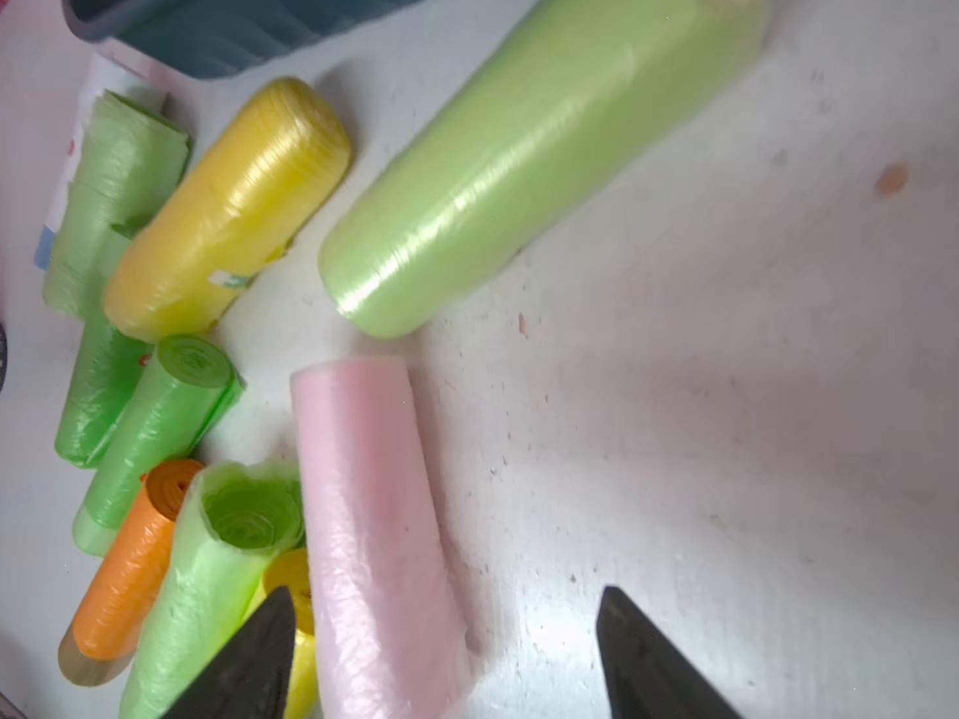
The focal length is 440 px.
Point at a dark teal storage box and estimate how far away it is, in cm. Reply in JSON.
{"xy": [211, 23], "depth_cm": 21.0}
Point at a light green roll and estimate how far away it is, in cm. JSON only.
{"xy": [189, 389], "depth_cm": 23.6}
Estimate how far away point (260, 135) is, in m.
0.196
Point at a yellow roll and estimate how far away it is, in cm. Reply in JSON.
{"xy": [272, 169], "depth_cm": 19.9}
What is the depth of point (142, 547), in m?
0.238
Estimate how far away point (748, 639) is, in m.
0.132
